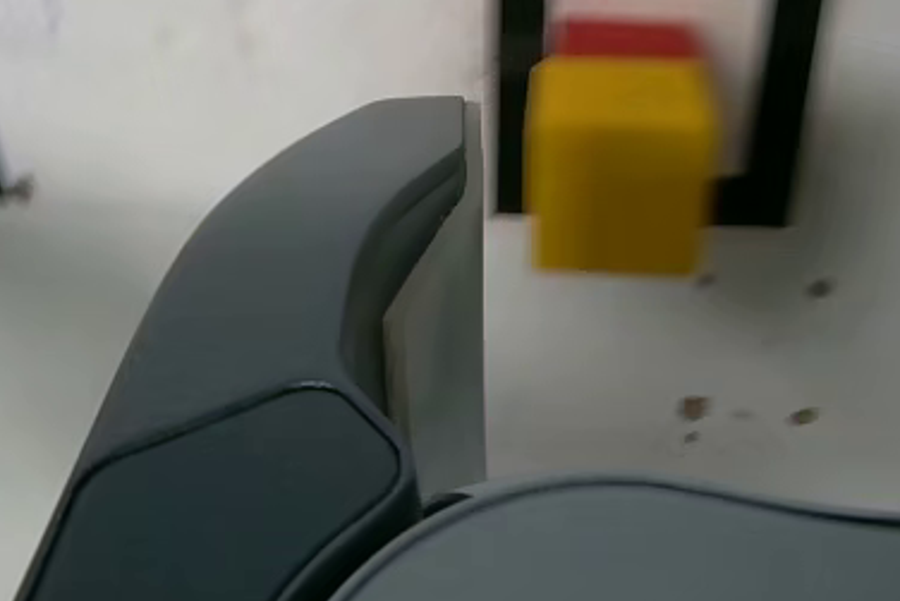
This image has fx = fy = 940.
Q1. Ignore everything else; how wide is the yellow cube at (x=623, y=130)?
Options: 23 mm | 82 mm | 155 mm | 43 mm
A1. 43 mm

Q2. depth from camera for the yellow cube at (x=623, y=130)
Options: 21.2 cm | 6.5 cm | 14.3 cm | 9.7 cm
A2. 21.2 cm

